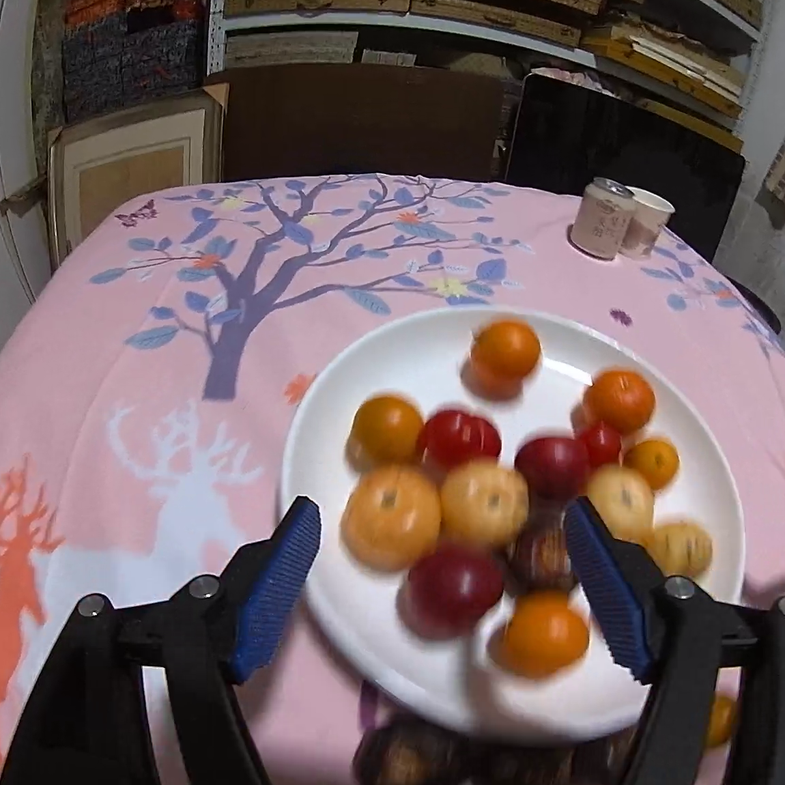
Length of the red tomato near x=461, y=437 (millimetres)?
39
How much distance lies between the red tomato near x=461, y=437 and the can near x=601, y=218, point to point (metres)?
0.383
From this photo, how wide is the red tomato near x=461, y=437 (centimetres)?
2.7
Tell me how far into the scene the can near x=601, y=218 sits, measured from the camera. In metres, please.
0.440
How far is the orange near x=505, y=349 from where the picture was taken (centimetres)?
25.0
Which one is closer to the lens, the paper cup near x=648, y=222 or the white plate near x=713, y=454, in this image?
white plate
